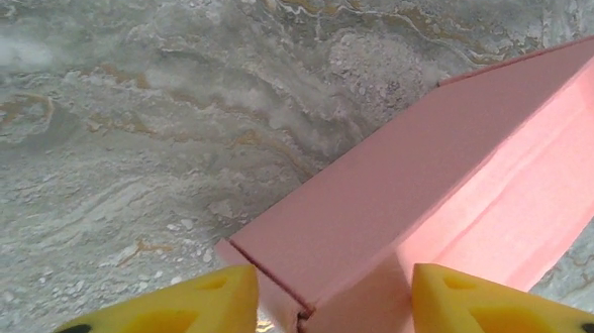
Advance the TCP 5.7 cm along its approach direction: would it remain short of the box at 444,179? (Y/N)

N

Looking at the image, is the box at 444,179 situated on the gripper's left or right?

right

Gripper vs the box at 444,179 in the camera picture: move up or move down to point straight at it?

up

